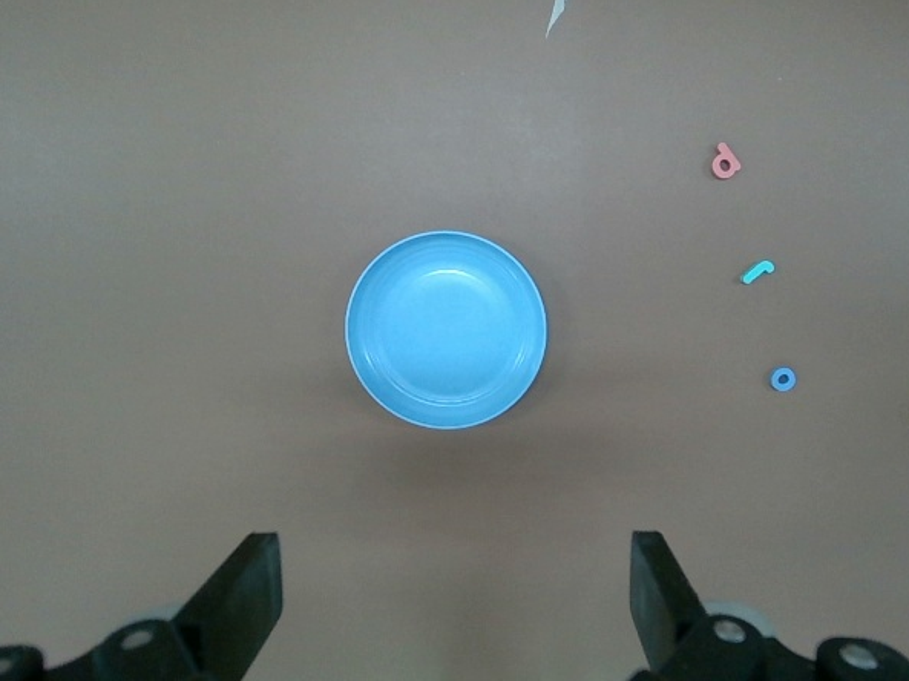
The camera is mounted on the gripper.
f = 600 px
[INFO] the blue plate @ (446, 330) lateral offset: 4cm to the left.
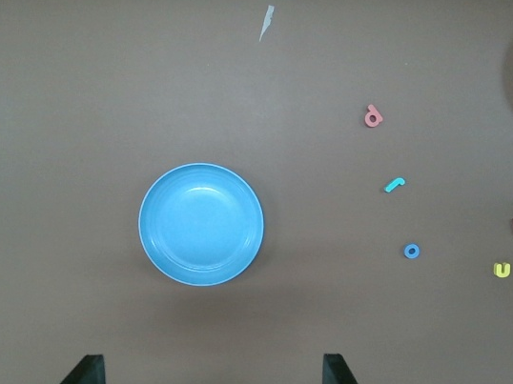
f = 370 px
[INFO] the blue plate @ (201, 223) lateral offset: 5cm to the left.
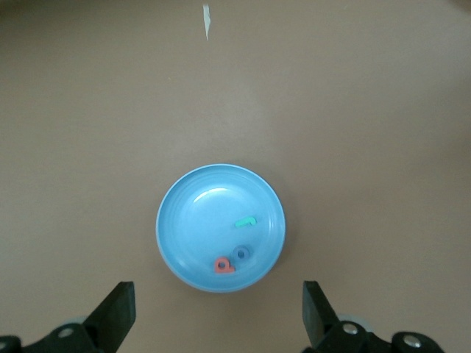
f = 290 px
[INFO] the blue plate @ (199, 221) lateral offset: 5cm to the left.
